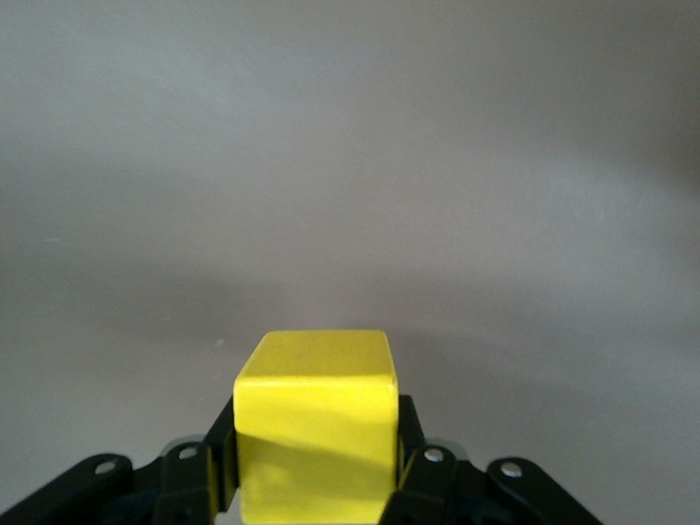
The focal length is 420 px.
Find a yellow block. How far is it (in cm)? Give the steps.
Position in the image: (318, 420)
Endpoints: (235, 427), (397, 427)
Apparent span = 397 - 235 = 162 px
True span: about 5.1 cm
Depth = focal length * true span / apparent span = 420 * 5.1 / 162 = 13.2 cm
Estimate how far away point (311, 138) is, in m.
0.257
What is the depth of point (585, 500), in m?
0.295
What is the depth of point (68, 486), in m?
0.100
